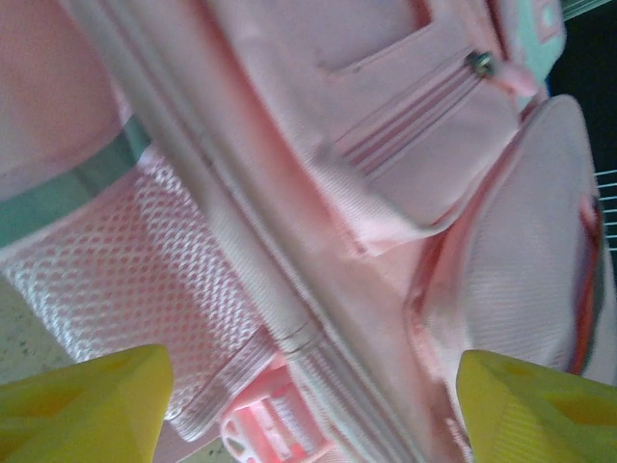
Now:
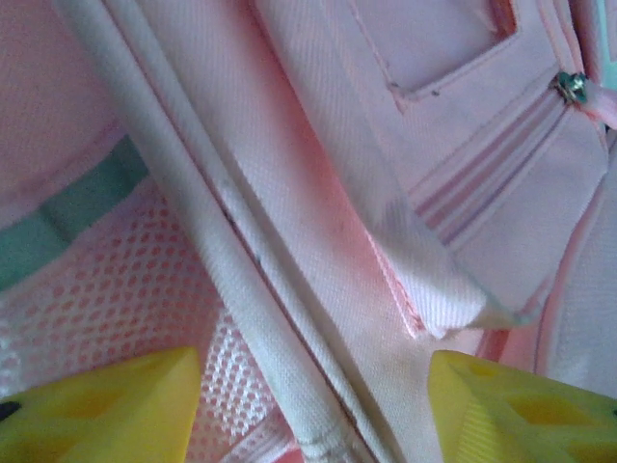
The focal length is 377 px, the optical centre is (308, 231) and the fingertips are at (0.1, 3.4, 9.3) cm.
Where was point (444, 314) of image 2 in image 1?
[370, 227]
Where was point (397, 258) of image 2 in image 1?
[327, 186]
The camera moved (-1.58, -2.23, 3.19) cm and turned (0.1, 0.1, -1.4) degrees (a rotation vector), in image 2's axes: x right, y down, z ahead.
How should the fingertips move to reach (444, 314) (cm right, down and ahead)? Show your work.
Same point in image 1: (370, 227)
Lens distortion: small
Without the rotation = (370, 227) rotated by (-0.1, -0.1, 1.4) degrees = (369, 229)
Disparity in y = 229 - 314 = -85 px
Pixels from centre = 229 - 231 = -2 px
Depth = (focal length * move down - pixels from centre * move ahead) / disparity = (377 * (-2.23) - (-2) * 3.19) / (-85) = (-840.71 - (-6.38)) / (-85) = -834.33 / (-85) = 9.8 cm
Right of the camera = (x - centre x) * depth / focal length = (444 - 308) * 9.8 / 377 = 3.5 cm
Down from the camera = (y - centre y) * depth / focal length = (314 - 231) * 9.8 / 377 = 2.2 cm
From the fingertips = (right, down, depth) - fingertips = (3.5, 2.2, 9.8) - (0.1, 3.4, 9.3) = (3.4, -1.2, 0.5) cm
If I closed now, would that point be between the fingertips? maybe
